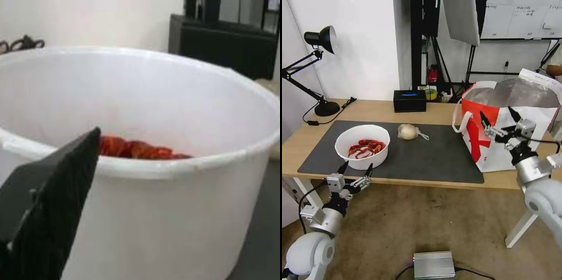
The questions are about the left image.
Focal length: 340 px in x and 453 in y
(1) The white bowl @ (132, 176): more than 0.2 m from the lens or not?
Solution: Nope.
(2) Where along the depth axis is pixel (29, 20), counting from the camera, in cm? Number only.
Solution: 77.9
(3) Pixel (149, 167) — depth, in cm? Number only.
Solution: 15.5
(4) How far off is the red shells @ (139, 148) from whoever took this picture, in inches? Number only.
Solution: 13.1
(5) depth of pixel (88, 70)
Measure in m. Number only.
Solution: 0.346
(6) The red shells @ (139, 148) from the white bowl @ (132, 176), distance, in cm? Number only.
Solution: 17.8
